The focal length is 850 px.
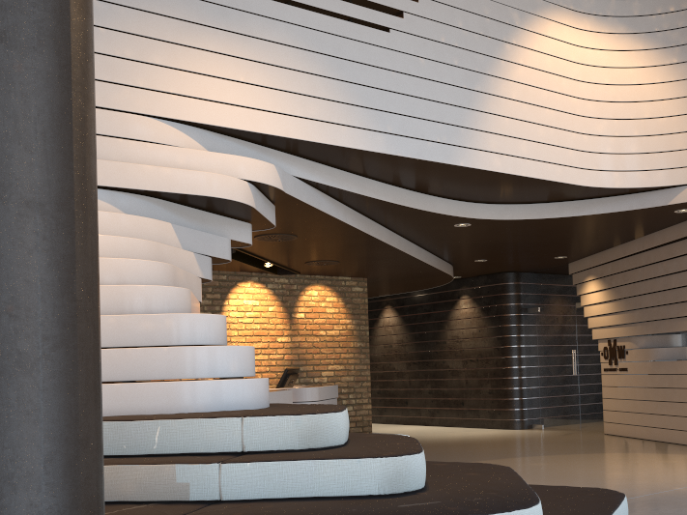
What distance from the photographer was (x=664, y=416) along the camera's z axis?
11015mm

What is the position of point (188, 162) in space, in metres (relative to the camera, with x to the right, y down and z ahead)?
(-1.08, -0.66, 6.09)

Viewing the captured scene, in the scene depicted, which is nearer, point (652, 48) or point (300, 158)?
point (300, 158)

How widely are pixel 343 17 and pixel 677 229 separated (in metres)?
5.19

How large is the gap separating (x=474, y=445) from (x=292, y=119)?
649 cm

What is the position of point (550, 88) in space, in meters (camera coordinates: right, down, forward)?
(2.04, -1.65, 8.51)

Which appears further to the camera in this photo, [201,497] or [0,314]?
[201,497]

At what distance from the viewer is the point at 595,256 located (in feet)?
41.3

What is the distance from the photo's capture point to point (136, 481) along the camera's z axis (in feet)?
11.9

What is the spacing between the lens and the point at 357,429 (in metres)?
12.8

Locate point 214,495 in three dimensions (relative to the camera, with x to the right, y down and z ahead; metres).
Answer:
(-0.55, 1.01, 3.56)

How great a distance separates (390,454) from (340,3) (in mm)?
4513

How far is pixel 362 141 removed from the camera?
7031mm

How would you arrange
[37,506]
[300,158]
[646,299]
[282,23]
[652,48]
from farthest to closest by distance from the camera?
[646,299] > [652,48] > [300,158] > [282,23] > [37,506]

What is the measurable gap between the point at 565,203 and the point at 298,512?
22.5 feet

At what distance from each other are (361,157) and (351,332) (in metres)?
5.97

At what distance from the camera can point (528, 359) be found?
14.4m

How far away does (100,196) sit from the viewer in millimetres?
5647

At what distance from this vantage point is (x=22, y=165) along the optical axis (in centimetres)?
186

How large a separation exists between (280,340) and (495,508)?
9135mm

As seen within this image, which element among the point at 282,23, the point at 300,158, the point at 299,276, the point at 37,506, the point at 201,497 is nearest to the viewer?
the point at 37,506

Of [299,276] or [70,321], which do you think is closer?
[70,321]

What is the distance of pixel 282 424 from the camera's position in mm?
3834
